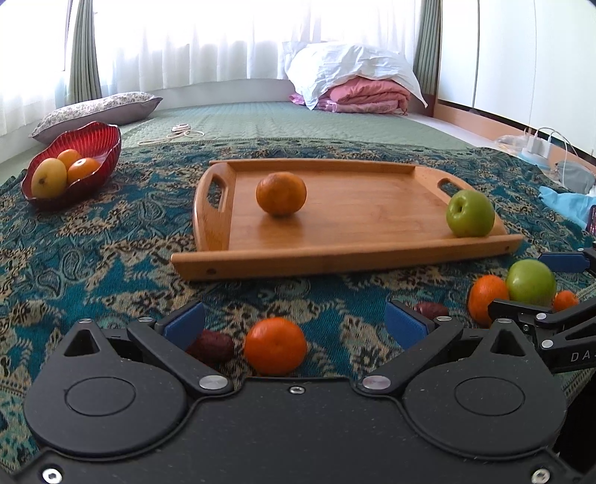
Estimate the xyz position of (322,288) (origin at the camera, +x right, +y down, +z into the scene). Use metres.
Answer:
(0.021, 0.043, 0.219)

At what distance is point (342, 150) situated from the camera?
590 millimetres

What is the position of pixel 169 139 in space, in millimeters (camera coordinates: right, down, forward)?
(-354, -267, 689)

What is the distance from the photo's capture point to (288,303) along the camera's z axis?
0.664 feet

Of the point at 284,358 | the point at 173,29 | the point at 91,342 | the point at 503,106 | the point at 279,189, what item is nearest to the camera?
the point at 91,342

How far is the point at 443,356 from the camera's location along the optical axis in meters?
0.07

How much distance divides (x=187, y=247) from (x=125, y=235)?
3.24 inches

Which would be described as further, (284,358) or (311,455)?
(284,358)

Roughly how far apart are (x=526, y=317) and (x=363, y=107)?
136.1 centimetres

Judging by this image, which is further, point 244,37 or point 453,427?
point 244,37

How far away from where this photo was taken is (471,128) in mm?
1244

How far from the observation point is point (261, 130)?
2.544 ft

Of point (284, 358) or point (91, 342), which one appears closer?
point (91, 342)

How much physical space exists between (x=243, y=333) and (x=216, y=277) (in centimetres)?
5.7

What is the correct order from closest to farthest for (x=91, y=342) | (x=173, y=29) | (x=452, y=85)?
(x=91, y=342) → (x=173, y=29) → (x=452, y=85)

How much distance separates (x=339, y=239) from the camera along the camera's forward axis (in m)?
0.27

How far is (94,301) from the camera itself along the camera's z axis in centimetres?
17.5

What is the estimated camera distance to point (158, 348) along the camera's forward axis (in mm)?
72

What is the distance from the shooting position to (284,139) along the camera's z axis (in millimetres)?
648

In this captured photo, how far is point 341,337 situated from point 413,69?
1.96 meters

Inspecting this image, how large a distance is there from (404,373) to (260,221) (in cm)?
24.4

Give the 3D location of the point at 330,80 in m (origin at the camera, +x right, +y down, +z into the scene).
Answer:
(0.171, -0.770, 1.235)

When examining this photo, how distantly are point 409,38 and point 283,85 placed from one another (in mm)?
960
